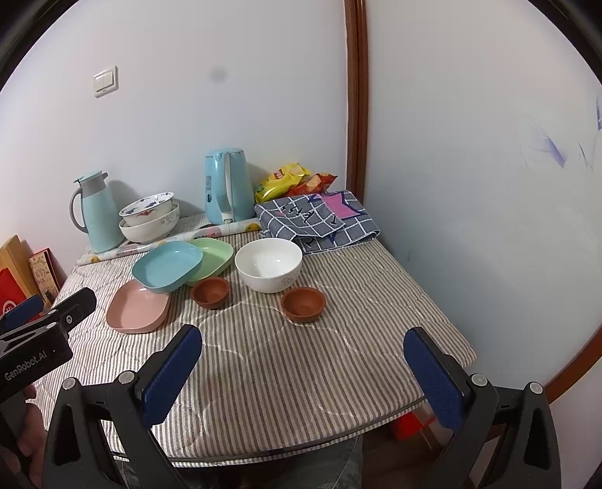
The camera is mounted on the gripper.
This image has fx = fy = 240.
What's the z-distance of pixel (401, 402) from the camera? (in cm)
About 24.5 centimetres

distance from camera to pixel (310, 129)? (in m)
About 0.722 metres

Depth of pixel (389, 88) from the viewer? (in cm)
About 54.2 centimetres

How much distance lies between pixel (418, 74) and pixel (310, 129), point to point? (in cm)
About 39.3 centimetres

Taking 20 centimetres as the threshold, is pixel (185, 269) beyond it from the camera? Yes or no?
Yes

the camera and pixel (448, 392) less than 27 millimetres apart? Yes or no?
No

